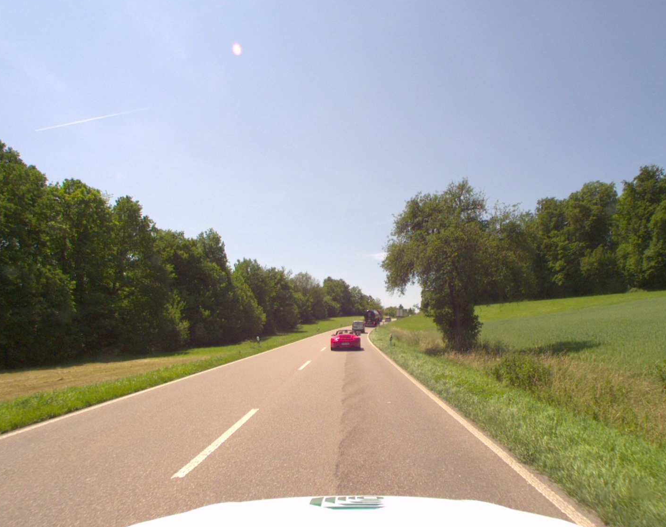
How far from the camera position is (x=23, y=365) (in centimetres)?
4044

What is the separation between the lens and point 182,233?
256 ft

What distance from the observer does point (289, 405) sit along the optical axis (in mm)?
8543

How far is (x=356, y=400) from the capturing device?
9040 mm

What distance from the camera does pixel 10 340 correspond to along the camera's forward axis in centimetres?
3786

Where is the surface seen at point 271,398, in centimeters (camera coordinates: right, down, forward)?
(-133, 288, 965)

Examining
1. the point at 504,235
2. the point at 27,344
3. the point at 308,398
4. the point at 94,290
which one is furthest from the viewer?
the point at 94,290

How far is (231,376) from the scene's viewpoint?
14444 millimetres

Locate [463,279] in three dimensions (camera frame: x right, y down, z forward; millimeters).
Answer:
(7759, 972, 26836)

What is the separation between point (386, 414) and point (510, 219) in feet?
79.4

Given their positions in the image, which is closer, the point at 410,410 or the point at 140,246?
the point at 410,410

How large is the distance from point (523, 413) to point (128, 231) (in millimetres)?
57733

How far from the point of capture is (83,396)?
9876 millimetres

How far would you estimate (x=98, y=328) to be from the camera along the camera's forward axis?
51.2 meters

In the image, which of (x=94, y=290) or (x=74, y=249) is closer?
(x=74, y=249)

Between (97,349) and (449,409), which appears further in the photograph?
(97,349)

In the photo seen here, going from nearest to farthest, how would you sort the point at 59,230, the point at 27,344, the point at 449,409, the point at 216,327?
the point at 449,409 → the point at 27,344 → the point at 59,230 → the point at 216,327

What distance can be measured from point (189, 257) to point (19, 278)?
36.7m

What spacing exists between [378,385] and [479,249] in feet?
53.1

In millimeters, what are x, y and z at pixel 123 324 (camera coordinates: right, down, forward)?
(-23686, 6948, 51627)

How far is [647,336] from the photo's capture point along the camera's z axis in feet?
80.8

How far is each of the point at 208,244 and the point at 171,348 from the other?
26.9m

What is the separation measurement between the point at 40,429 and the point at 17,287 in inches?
1451
